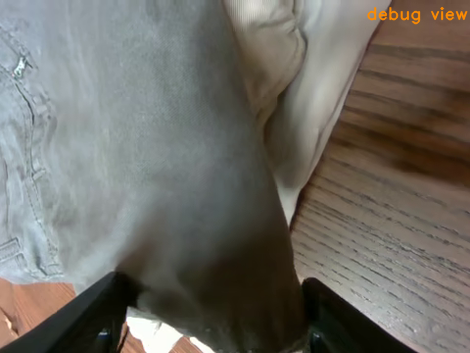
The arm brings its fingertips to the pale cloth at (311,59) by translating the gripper 3.6 cm right, 6.0 cm up and 5.2 cm forward.
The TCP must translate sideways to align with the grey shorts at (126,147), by 2.9 cm left.
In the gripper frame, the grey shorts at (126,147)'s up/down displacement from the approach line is 3.4 cm up.
